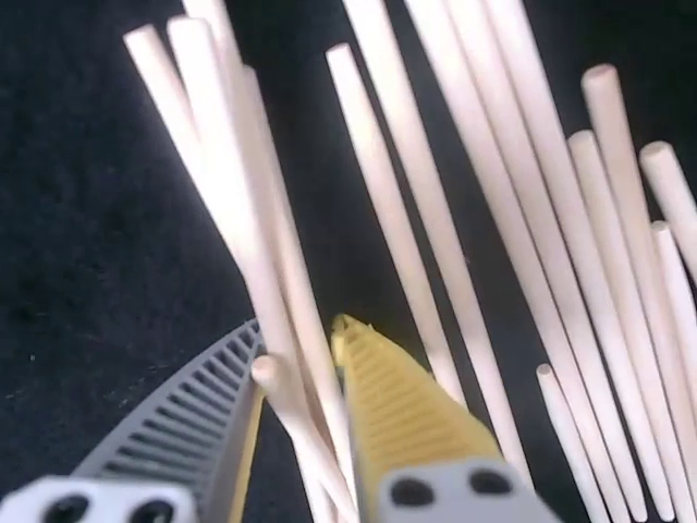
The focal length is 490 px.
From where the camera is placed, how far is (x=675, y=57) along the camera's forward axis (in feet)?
0.317

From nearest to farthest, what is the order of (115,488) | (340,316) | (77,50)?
1. (115,488)
2. (77,50)
3. (340,316)

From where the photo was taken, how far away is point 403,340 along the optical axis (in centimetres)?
12.5

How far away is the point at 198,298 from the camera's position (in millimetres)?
123

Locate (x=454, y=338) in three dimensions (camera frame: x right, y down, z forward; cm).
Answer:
(2.9, 2.0, 12.2)

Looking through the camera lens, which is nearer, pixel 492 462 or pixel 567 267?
pixel 492 462

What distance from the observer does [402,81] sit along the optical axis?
3.68 inches

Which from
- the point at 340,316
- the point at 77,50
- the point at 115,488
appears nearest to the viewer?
the point at 115,488

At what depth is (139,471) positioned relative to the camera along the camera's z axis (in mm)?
80

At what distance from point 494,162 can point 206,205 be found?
2.46 inches

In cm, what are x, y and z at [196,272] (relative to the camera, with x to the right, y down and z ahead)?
(-3.4, 0.4, 11.9)

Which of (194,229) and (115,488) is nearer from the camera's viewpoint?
(115,488)

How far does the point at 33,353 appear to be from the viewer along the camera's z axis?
13.1 centimetres

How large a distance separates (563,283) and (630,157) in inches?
1.19

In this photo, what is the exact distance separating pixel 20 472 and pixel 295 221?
0.401 ft

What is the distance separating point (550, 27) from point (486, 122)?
0.021m

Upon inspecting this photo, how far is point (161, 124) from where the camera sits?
0.102 metres

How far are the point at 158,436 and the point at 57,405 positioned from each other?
7.1 cm

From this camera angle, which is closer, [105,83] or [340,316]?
[105,83]

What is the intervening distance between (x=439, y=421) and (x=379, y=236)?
0.043 m

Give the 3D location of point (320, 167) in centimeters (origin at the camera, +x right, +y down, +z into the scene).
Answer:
(-0.3, -1.9, 10.8)

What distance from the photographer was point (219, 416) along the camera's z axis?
94 millimetres

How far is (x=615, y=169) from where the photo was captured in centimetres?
10.0
